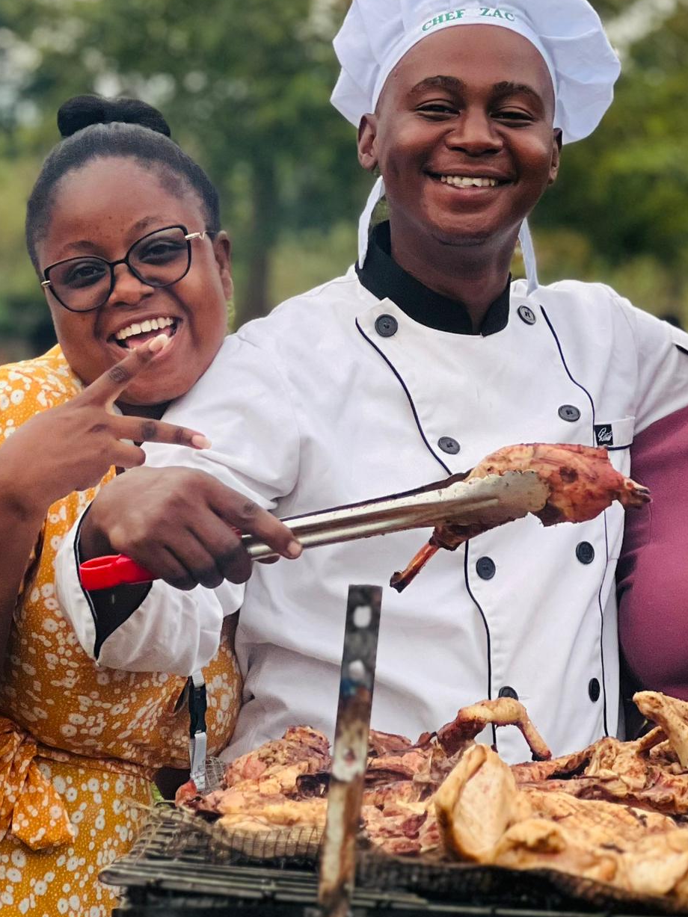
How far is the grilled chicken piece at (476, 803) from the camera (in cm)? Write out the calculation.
Edge pixels: (501, 759), (452, 849)
True size ≈ 11.4 cm
Size in the image = √((501 − 452)² + (849 − 759)²) = 102 px
Focal length ≈ 1970 px
Depth = focal length × true size ÷ size in the image = 1970 × 11.4 ÷ 102 = 220.2 cm
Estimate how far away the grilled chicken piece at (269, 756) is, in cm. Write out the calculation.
Edge pixels: (224, 788), (321, 733)
True size ≈ 14.4 cm
Size in the image = √((321 − 224)² + (788 − 733)²) = 112 px
Depth = focal length × true size ÷ size in the image = 1970 × 14.4 ÷ 112 = 253.3 cm
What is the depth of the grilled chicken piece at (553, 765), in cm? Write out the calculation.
Edge pixels: (512, 771), (593, 753)
True size ≈ 10.7 cm
Size in the image = √((593 − 512)² + (771 − 753)²) = 83 px
Depth = focal length × true size ÷ size in the image = 1970 × 10.7 ÷ 83 = 254.0 cm
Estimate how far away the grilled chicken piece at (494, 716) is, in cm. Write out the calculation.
Edge pixels: (436, 736), (546, 743)
True size ≈ 14.4 cm
Size in the image = √((546 − 436)² + (743 − 736)²) = 110 px
Depth = focal length × true size ÷ size in the image = 1970 × 14.4 ÷ 110 = 257.9 cm
